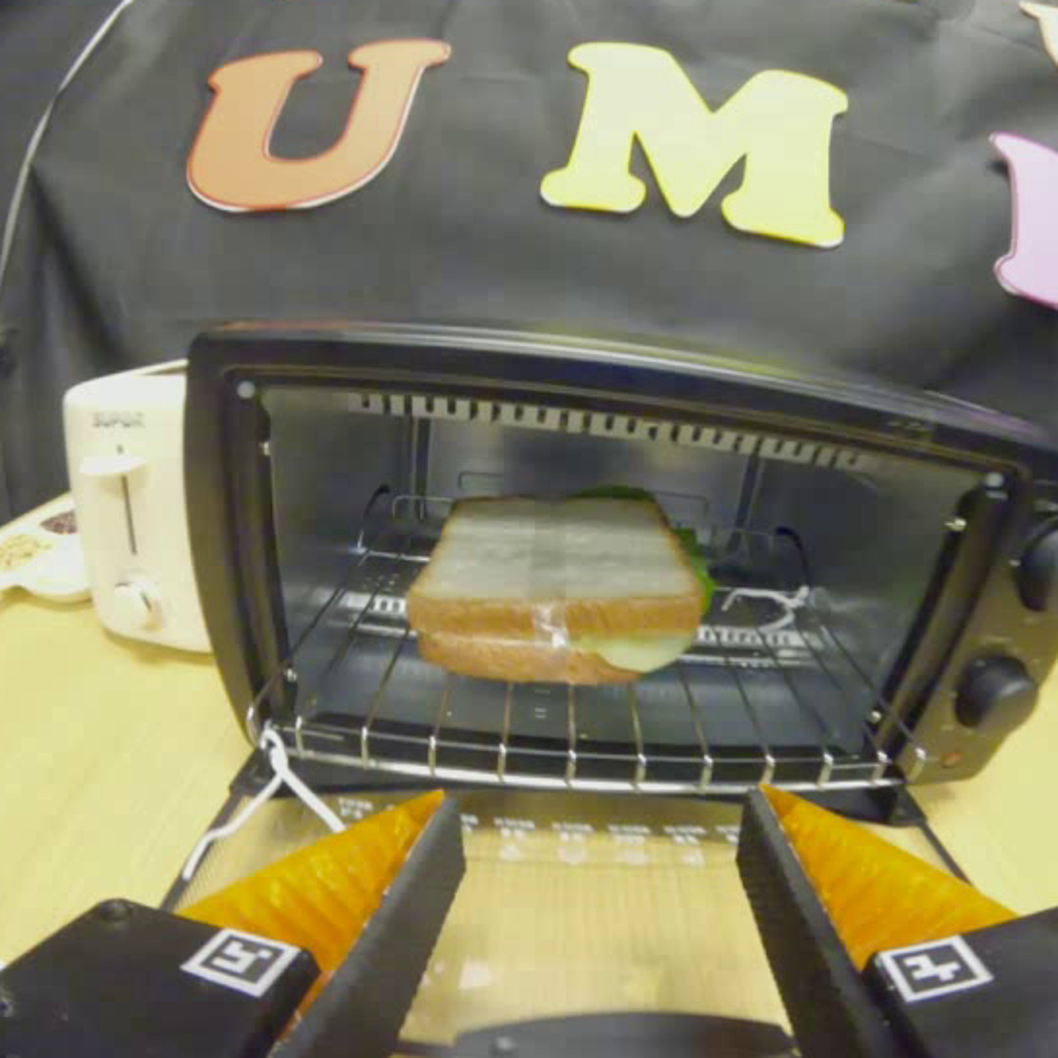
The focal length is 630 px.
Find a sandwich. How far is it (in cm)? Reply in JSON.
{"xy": [553, 590], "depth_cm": 19.8}
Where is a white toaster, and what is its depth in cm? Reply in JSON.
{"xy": [133, 512], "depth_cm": 22.7}
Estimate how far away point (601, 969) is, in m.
0.159
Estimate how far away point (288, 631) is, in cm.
20.0
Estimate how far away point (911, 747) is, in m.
0.215
